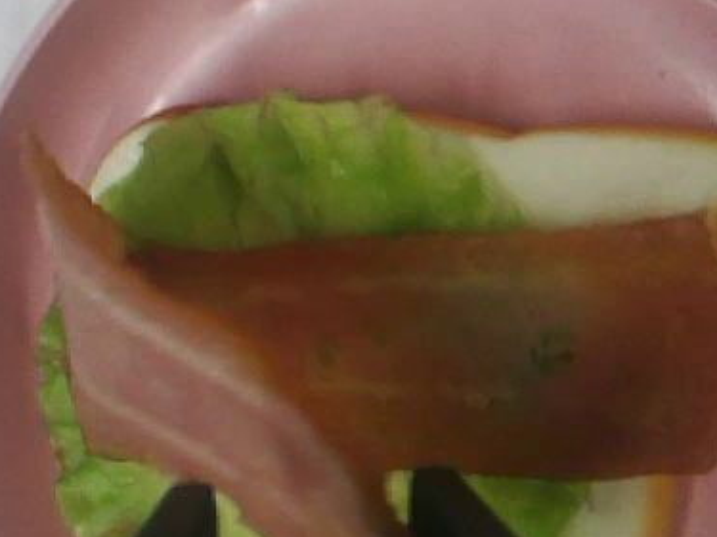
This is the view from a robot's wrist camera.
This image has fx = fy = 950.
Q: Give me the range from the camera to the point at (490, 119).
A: 0.188 m.
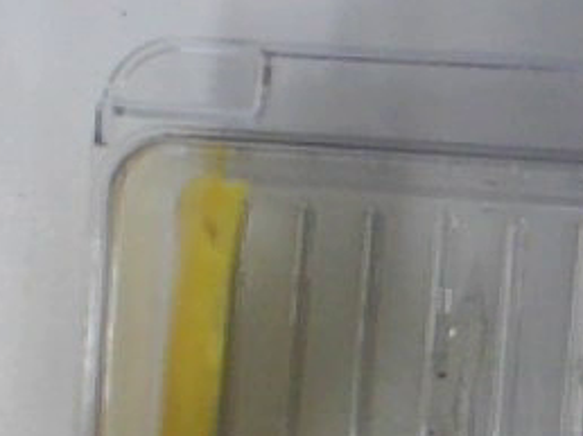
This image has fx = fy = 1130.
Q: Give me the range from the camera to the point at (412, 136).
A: 0.142 m.
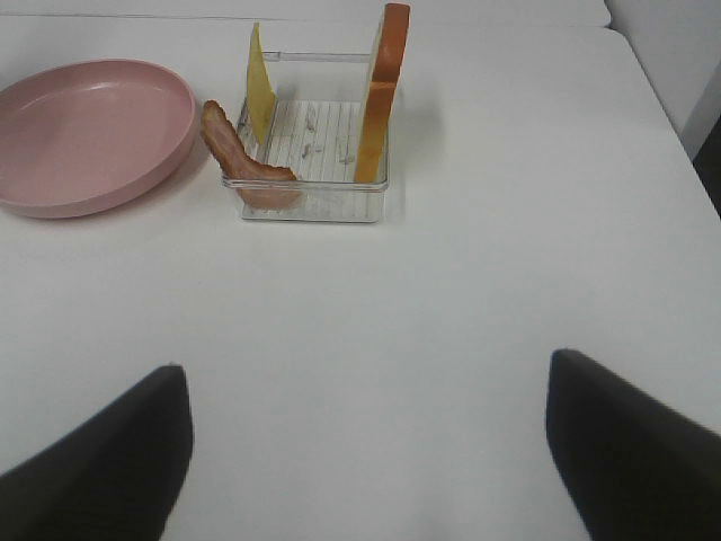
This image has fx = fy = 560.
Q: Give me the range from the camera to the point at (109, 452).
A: 0.085 m.
